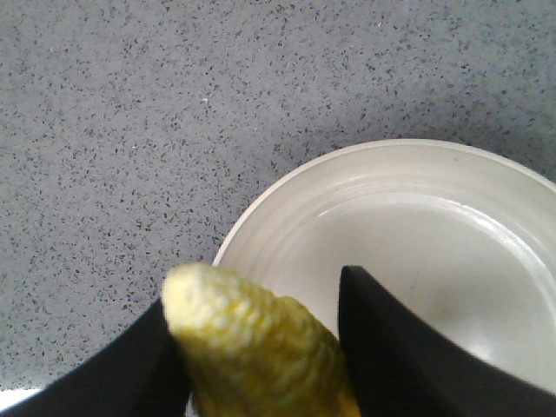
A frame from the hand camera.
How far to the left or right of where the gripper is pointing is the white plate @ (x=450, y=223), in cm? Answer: 8.9 cm right, more or less.
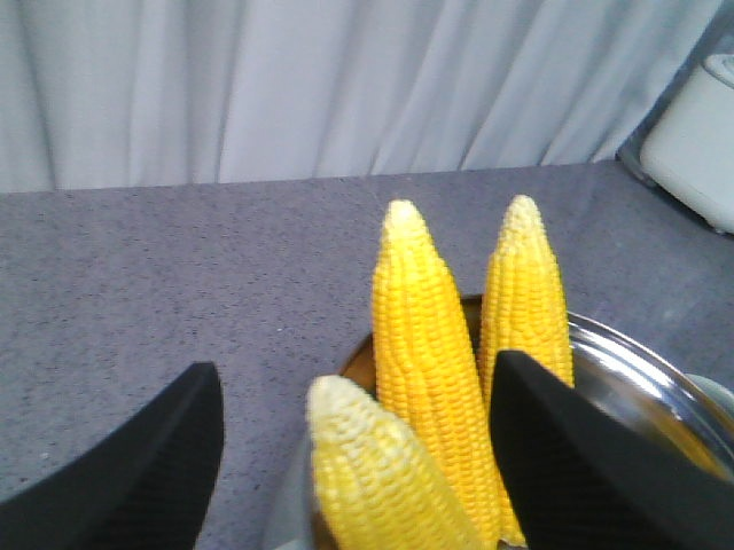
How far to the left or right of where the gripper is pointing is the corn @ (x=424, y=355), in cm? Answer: 3.3 cm right, more or less.
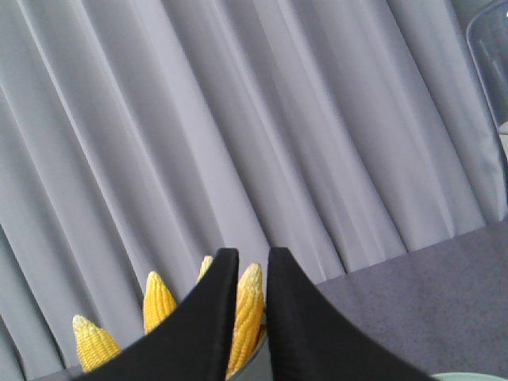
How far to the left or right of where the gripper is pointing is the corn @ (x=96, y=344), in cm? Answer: 18.0 cm left, more or less.
